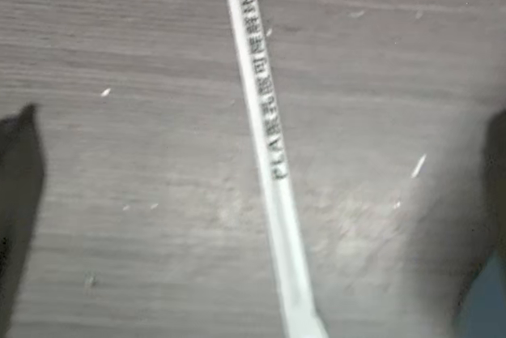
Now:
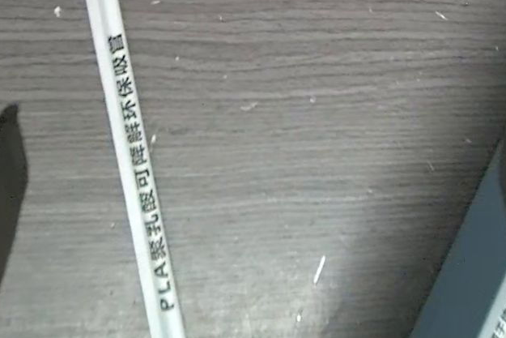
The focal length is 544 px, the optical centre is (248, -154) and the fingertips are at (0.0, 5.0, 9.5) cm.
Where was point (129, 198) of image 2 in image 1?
[247, 81]
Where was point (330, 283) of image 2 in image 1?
[428, 179]
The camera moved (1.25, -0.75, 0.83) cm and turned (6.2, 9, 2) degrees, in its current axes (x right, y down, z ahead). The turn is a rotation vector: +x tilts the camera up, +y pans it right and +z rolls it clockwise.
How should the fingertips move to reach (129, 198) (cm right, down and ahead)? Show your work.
Match in image 1: (247, 81)
Lens distortion: small
Corrected for the turn = (247, 81) rotated by (-6.2, -9, -2) degrees = (168, 159)
Disparity in x = 168 - 129 = 39 px
Pixels from centre = 168 - 248 = -80 px
Depth = (focal length · move right - pixels from centre · move ahead) / disparity = (544 · 1.25 - (-80) · 0.83) / 39 = (680 - (-66.4)) / 39 = 746.4 / 39 = 19.1 cm
Right of the camera ≈ -4.2 cm
Down from the camera ≈ 11.6 cm
From the fingertips = (right, down, depth) - fingertips = (-4.2, 11.6, 19.1) - (0.0, 5.0, 9.5) = (-4.2, 6.6, 9.6) cm
Between the fingers? no
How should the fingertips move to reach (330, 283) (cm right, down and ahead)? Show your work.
Match in image 1: (428, 179)
Lens distortion: small, but non-square pixels can throw off triangulation
Estimated depth ≈ 20.7 cm
Right of the camera ≈ 3.1 cm
Down from the camera ≈ 15.6 cm
From the fingertips = (right, down, depth) - fingertips = (3.1, 15.6, 20.7) - (0.0, 5.0, 9.5) = (3.1, 10.6, 11.2) cm
Between the fingers? no
